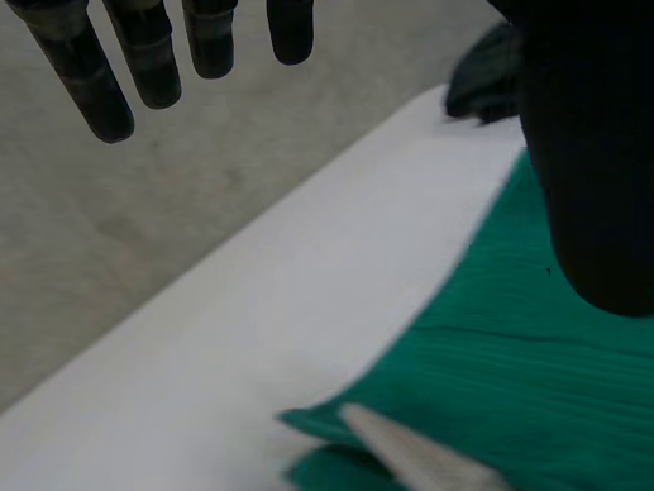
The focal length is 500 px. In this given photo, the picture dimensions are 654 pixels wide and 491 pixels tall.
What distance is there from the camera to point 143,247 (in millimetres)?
655

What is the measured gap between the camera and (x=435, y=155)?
57.9 centimetres

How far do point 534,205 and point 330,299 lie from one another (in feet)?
0.547

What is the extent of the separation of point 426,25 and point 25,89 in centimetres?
71.4

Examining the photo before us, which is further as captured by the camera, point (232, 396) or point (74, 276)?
point (74, 276)

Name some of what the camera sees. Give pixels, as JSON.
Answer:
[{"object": "towel", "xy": [559, 361]}, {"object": "white label", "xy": [421, 463]}]

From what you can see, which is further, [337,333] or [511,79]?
[511,79]

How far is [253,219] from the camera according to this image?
29.56 inches

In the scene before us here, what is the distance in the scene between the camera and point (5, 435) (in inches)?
19.60

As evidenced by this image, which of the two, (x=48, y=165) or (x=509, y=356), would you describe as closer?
(x=509, y=356)

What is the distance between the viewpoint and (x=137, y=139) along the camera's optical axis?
2.118 feet

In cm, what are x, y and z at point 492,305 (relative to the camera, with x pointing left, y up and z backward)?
(-9.8, -3.6, -29.6)

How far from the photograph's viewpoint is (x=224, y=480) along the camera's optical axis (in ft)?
0.904

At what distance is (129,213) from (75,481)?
372mm

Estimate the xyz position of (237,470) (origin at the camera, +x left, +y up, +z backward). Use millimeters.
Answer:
(51, -128, -278)

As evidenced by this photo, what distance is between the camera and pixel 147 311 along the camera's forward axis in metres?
0.621

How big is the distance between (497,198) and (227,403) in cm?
26.1

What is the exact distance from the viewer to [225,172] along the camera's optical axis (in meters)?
0.722
